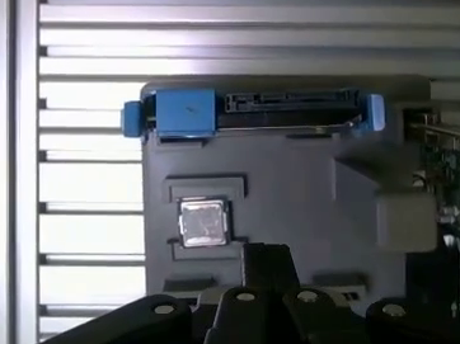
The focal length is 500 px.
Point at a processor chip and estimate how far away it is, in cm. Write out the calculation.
Location: (205, 215)
Endpoints: (202, 198), (205, 246)
Span in the image = √((205 - 202)² + (246 - 198)²) = 48 px
Actual span ≈ 3.5 cm
Depth = focal length × actual span / span in the image = 500 × 3.5 / 48 = 36.5 cm
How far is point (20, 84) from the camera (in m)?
0.379
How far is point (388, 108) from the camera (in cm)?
35.5
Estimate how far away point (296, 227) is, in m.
0.374
